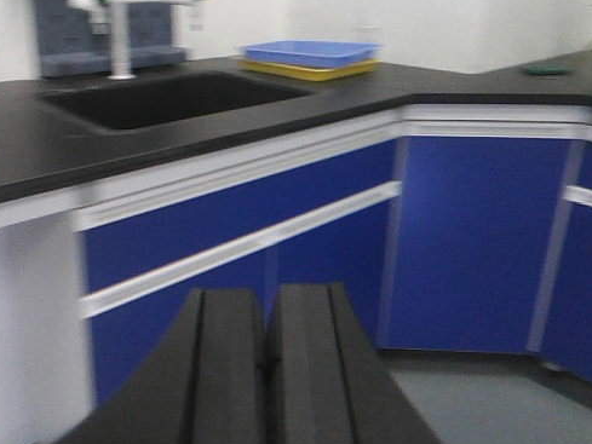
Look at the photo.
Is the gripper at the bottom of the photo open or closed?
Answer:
The gripper is closed, with its two fingers together.
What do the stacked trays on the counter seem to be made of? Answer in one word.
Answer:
Plastic
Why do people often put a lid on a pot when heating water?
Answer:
A lid traps heat, so the water boils sooner.
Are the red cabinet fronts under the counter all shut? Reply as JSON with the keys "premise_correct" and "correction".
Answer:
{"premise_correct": false, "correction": "The cabinet fronts under the counter are blue, not red."}
From the camera, how far is the faucet seen at (115, 38)? No need to be exact.
Answer:
approximately 1.4 metres
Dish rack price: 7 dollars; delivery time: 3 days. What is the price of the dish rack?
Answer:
7 dollars
How far are the spot at (521, 79) and the yellow tray seen at (306, 69) from each other? No need to be exact.
Answer:
approximately 0.5 metres
